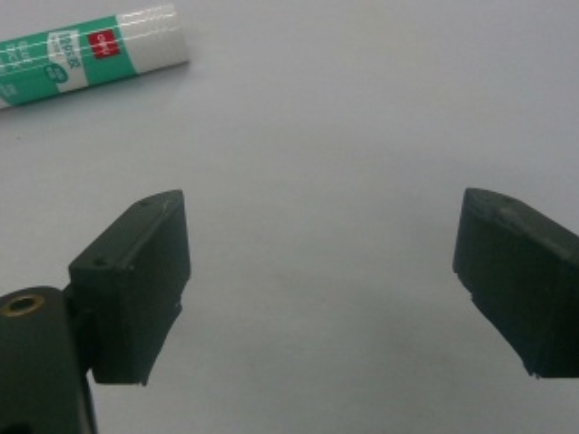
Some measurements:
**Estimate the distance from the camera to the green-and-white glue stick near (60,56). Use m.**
0.163

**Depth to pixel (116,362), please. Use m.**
0.069

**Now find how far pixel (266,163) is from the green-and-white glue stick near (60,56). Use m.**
0.097

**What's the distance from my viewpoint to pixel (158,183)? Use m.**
0.156

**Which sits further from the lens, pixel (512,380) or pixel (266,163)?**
pixel (266,163)

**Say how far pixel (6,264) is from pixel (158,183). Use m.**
0.060

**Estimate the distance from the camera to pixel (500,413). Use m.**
0.112

